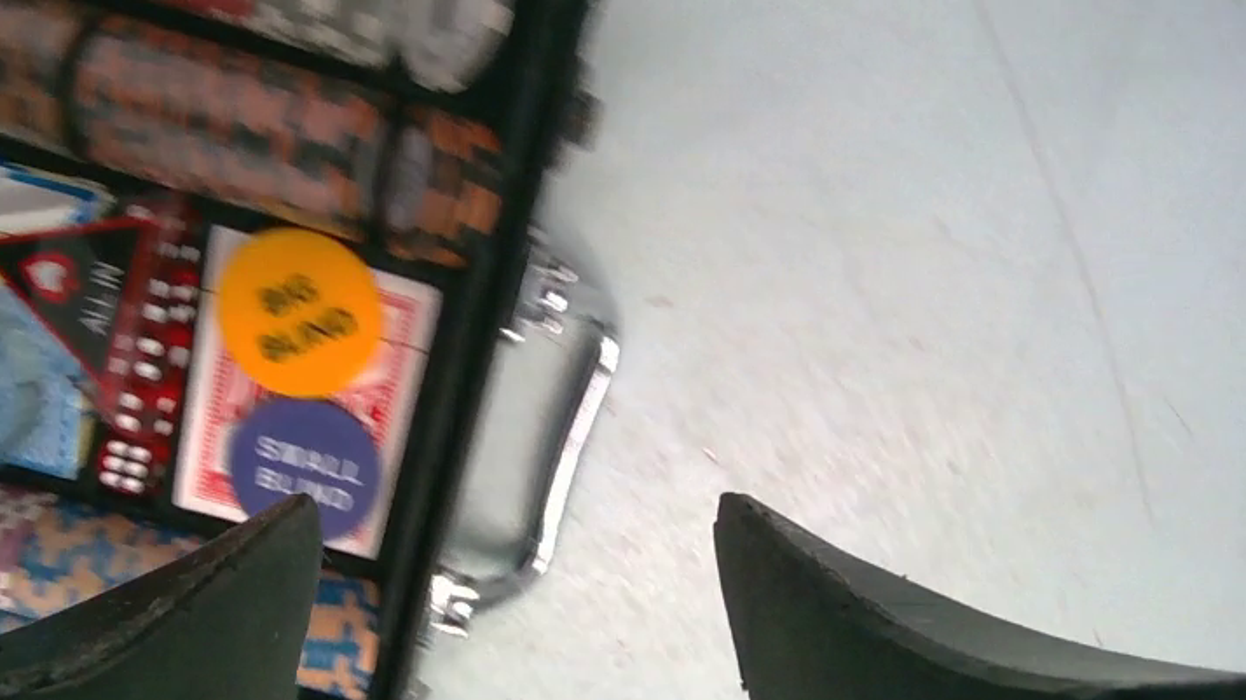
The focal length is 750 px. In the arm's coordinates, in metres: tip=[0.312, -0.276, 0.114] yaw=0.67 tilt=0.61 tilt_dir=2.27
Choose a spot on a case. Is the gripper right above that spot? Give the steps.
Case: pixel (522, 358)
Going straight down, the gripper lands at: (525, 393)
Gap right in the image ≈ -0.001 m
Gap up in the image ≈ 0.012 m
Image right, in the arm's axes = (cos(yaw), sin(yaw)) = (cos(0.67), sin(0.67)) = (0.784, 0.621)
Image up, in the arm's axes = (-sin(yaw), cos(yaw)) = (-0.621, 0.784)
Move = gap right × image right + gap up × image up = -0.001 × (0.784, 0.621) + 0.012 × (-0.621, 0.784) = (-0.008, 0.009) m
New position = tip + move = (0.312, -0.276) + (-0.008, 0.009) = (0.304, -0.267) m
Length of the move = √((-0.008)² + 0.009²) = 0.012 m
Lined up (within 0.02 m)? 0.012 < 0.02, so yes
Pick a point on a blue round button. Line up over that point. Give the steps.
Blue round button: pixel (301, 444)
Going straight down, the gripper lands at: (525, 393)
Gap right in the image ≈ -0.067 m
Gap up in the image ≈ -0.009 m
Image right, in the arm's axes = (cos(yaw), sin(yaw)) = (cos(0.67), sin(0.67)) = (0.784, 0.621)
Image up, in the arm's axes = (-sin(yaw), cos(yaw)) = (-0.621, 0.784)
Move = gap right × image right + gap up × image up = -0.067 × (0.784, 0.621) + (-0.009) × (-0.621, 0.784) = (-0.047, -0.049) m
New position = tip + move = (0.312, -0.276) + (-0.047, -0.049) = (0.265, -0.325) m
Length of the move = √((-0.047)² + (-0.049)²) = 0.068 m
Already lined up (within 0.02 m)? 0.068 ≥ 0.02, so no
